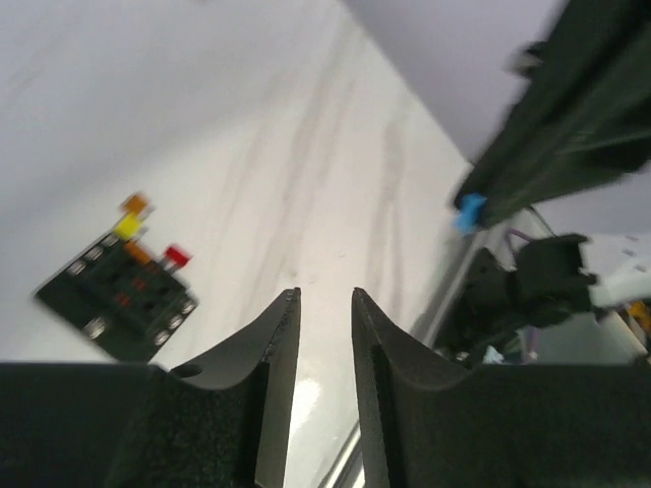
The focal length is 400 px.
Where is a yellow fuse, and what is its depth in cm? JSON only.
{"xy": [127, 228], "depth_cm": 30.4}
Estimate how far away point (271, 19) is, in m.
0.494
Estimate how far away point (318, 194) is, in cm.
43.4
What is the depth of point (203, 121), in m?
0.383
